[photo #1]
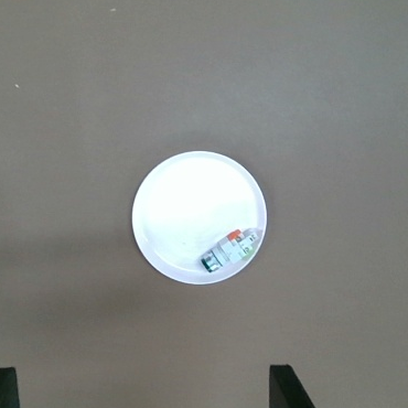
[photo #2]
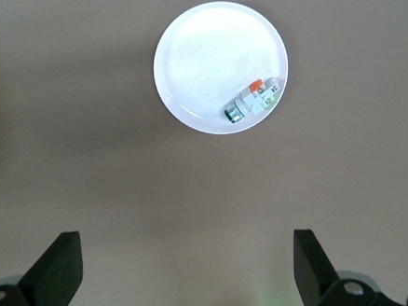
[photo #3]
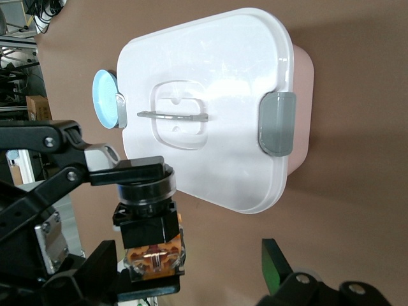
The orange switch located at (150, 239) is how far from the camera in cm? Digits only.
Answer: 13.4
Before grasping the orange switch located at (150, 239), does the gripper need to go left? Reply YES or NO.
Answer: YES.
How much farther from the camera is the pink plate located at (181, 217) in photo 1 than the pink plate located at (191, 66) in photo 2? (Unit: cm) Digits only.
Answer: 9.5
